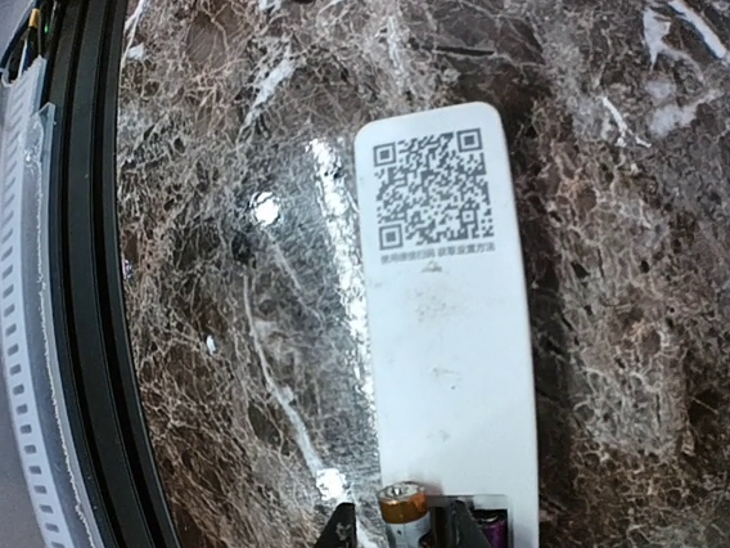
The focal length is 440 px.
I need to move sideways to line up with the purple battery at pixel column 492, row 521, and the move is 20 millimeters to the right.
